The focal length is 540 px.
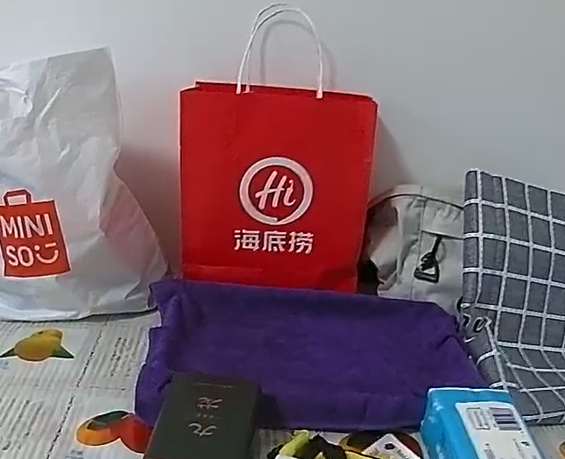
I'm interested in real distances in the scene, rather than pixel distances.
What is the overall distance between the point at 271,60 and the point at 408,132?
21.8 centimetres

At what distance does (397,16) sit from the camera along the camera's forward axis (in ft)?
2.320

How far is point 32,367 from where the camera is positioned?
1.754ft

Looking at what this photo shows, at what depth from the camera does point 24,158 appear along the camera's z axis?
0.519 m

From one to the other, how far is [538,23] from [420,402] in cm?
60.4

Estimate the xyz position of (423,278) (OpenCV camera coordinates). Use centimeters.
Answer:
(18.5, 5.8, 69.2)

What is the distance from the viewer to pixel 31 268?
1.859ft

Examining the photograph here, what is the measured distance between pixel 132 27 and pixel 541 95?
594 mm

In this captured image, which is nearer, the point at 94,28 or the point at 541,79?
the point at 94,28

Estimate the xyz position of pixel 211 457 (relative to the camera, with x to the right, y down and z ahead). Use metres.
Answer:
(-0.051, 0.163, 0.360)

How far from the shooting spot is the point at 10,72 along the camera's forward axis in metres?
0.487

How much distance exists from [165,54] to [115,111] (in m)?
0.182

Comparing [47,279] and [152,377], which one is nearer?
[152,377]

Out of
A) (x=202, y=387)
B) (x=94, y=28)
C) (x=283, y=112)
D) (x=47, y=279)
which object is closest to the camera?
(x=202, y=387)

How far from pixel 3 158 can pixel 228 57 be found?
1.066 feet

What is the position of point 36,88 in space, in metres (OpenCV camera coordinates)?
(-0.237, -0.156, 0.492)

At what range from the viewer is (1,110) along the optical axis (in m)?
0.501

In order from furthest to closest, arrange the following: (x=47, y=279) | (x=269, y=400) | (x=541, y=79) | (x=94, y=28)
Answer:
(x=541, y=79) → (x=94, y=28) → (x=47, y=279) → (x=269, y=400)

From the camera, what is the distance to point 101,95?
0.533 meters

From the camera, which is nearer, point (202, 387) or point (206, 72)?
point (202, 387)

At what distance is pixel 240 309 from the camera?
65.6 cm

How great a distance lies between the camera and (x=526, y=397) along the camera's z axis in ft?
1.737

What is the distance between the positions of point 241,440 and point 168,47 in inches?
20.84
